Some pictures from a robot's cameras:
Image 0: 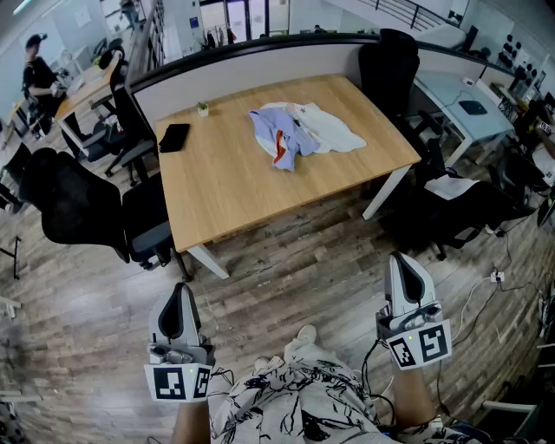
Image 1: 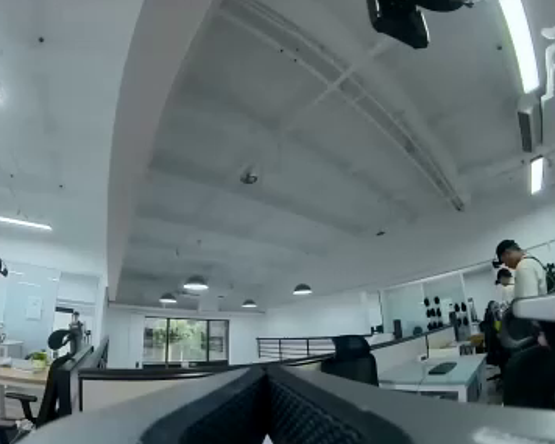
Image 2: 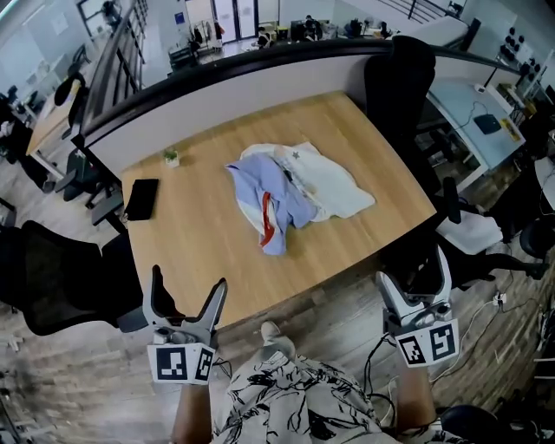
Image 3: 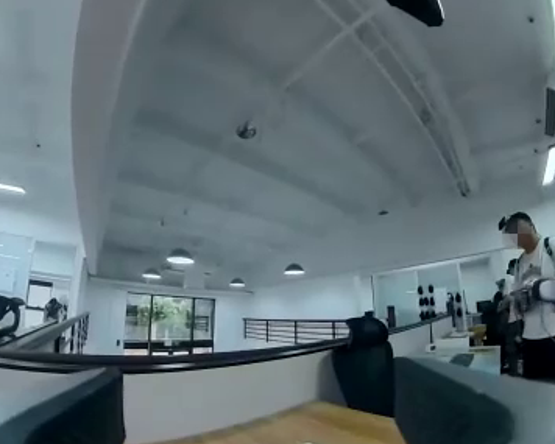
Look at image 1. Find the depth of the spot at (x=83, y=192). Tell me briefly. Estimated at 3.58 m.
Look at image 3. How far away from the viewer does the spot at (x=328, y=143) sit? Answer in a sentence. I'd say 3.52 m.
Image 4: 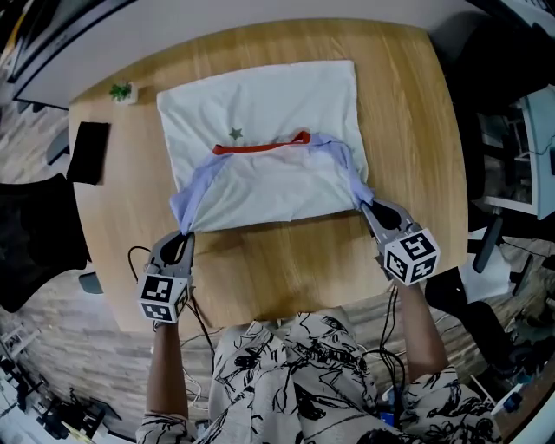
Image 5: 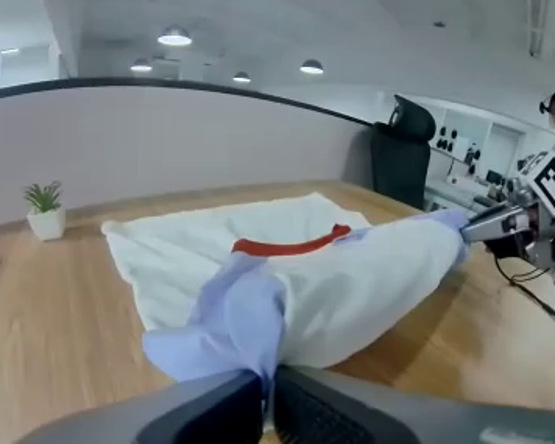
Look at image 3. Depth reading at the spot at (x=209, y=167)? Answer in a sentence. Its depth is about 3.86 m.
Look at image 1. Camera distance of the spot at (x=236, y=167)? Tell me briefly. 3.60 m.
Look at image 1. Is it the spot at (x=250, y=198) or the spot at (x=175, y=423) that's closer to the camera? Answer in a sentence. I'd say the spot at (x=175, y=423).
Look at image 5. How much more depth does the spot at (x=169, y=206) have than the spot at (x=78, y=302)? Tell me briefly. Something like 0.27 m.
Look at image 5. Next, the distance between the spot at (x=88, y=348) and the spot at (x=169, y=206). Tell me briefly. Roughly 0.34 m.
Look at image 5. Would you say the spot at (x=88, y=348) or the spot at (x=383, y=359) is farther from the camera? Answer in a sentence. The spot at (x=383, y=359) is further.
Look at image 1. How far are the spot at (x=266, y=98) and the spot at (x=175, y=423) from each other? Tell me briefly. Approximately 2.95 m.
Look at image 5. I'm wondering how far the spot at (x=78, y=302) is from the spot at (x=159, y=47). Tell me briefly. About 6.64 m.
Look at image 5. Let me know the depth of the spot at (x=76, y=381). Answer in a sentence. I'd estimate 0.12 m.
